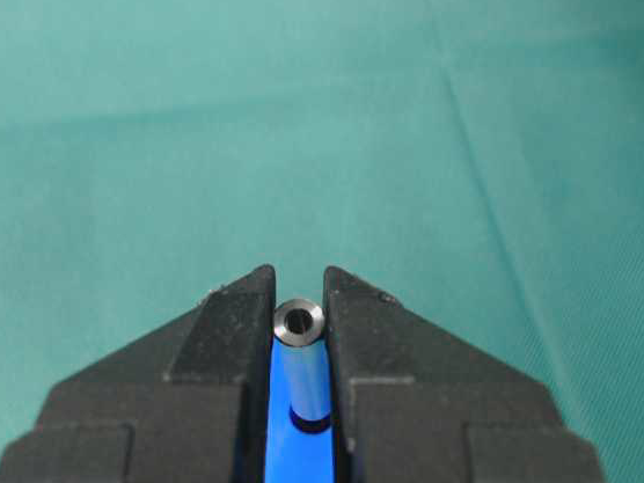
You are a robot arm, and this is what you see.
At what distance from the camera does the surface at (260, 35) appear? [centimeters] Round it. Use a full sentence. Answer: In this image, the depth of the surface at (260, 35) is roughly 35 centimeters.
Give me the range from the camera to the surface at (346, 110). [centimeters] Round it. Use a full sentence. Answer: The surface at (346, 110) is at a depth of 33 centimeters.
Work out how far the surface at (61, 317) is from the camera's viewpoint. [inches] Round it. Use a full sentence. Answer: Relative to the camera, the surface at (61, 317) sits at a depth of 11 inches.
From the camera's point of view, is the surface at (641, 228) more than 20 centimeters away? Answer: Yes.
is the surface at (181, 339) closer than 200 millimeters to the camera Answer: Yes.
